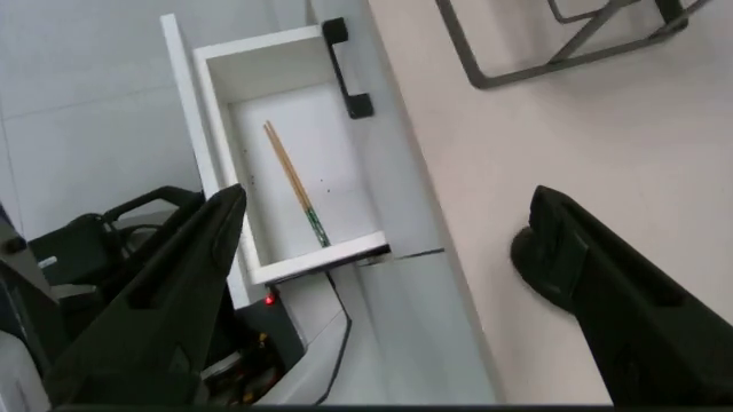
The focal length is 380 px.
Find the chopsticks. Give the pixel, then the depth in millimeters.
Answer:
(296, 182), 601 millimeters

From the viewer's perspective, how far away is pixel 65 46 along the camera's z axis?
1.00 metres

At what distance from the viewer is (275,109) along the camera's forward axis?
61.8 centimetres

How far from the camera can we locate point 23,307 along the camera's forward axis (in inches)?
9.08

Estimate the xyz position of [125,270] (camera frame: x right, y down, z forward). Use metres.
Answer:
(-0.429, 0.112, 0.669)

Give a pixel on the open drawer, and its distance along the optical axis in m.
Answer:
(332, 149), 0.613 m

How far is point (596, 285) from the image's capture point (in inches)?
3.42

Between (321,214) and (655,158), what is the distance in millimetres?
448

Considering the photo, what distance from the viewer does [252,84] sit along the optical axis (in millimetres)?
575

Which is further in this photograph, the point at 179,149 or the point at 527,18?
the point at 179,149

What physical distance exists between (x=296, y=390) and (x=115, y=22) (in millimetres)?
1064

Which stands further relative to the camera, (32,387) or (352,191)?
(352,191)

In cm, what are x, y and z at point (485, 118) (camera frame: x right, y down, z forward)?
(7.1, -5.2, 21.3)

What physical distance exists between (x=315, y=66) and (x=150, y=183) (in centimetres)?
61.7

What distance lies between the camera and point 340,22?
34.5 centimetres

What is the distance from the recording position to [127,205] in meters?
0.73

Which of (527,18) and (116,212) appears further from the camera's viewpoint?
(116,212)

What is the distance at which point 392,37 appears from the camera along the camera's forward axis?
21.6 centimetres

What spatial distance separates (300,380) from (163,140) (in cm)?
69.7
